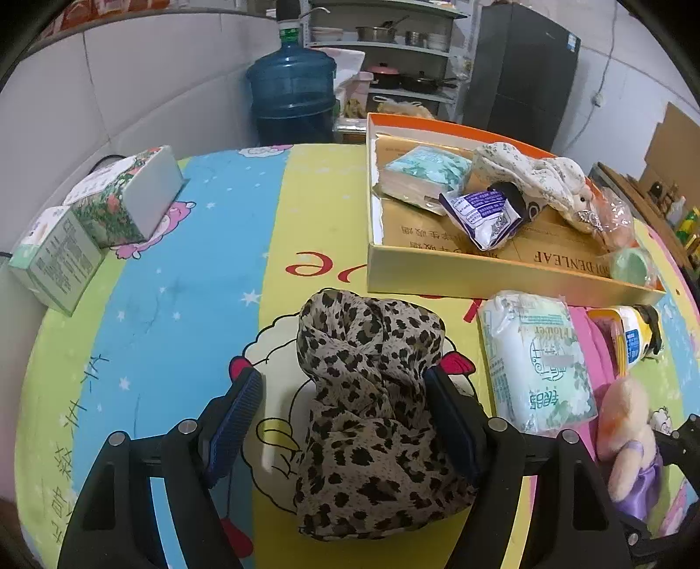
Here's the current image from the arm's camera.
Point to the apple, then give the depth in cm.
not visible
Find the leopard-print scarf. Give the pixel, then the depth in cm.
<372, 403>, 8.9 cm
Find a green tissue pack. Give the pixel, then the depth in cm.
<538, 363>, 9.3 cm
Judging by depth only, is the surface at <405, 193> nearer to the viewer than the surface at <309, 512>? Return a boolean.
false
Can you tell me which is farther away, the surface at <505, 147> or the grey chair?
not in view
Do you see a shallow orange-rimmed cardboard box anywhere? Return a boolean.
true
